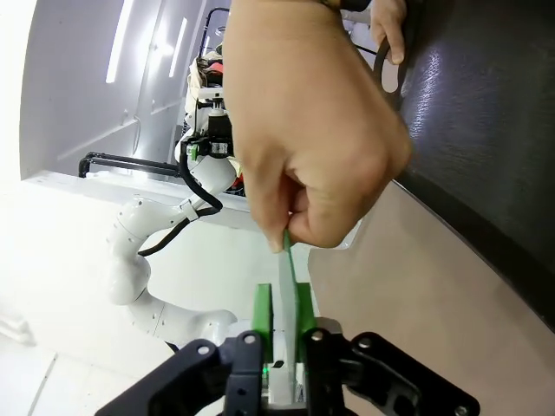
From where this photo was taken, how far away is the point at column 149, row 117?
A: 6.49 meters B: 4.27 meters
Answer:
B
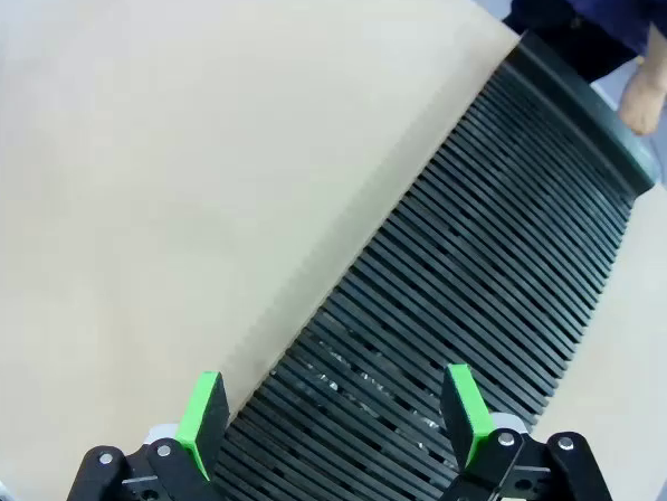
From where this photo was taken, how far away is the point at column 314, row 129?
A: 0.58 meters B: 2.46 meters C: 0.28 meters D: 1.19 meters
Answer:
C
